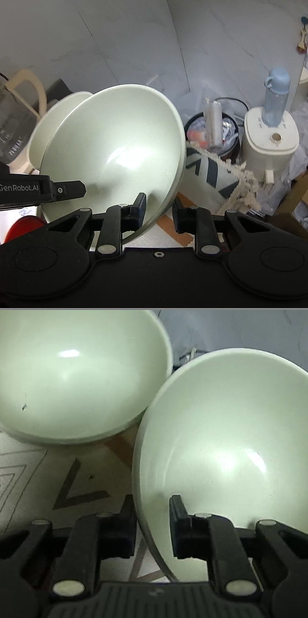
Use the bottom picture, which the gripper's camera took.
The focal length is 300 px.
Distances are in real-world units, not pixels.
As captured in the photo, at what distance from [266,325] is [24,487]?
77.2cm

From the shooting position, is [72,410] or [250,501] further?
[72,410]

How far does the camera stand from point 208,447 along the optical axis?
0.671 feet

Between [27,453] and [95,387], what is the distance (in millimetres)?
87

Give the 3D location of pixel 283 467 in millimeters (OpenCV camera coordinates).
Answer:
(95, 5, 204)

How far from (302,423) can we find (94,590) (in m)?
0.179

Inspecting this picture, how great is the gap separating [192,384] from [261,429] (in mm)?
66

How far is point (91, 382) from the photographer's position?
262 millimetres

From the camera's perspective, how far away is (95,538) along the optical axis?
0.088 meters

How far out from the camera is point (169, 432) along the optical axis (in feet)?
0.601

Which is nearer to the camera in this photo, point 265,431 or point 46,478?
point 265,431

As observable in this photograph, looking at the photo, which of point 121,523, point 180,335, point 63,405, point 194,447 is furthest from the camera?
point 180,335

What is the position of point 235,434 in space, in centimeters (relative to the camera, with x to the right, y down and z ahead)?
(5.9, -2.1, 20.6)

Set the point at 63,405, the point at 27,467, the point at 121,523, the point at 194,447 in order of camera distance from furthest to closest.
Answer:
the point at 63,405, the point at 27,467, the point at 194,447, the point at 121,523

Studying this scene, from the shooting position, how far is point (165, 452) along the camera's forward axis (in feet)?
0.608

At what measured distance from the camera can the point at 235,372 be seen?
0.591 ft

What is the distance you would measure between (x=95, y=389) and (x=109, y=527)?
7.22 inches

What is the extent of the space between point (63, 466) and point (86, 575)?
0.569ft

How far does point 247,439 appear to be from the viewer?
20.8 cm

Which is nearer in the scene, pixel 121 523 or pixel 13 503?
pixel 121 523

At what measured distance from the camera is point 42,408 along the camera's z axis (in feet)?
0.797

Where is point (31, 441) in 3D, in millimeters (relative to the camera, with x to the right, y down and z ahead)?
(-73, -12, 165)

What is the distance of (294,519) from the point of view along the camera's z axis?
19.3 centimetres
